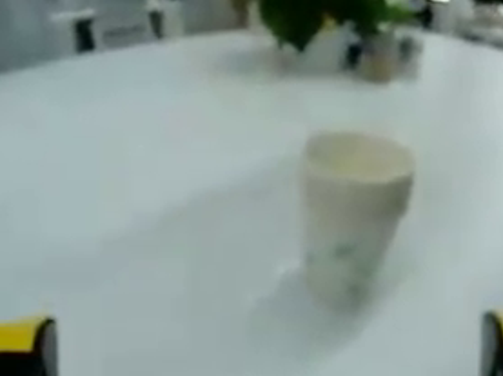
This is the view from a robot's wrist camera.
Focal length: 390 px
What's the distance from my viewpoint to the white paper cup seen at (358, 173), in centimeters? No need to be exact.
23
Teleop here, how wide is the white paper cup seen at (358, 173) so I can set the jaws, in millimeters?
58
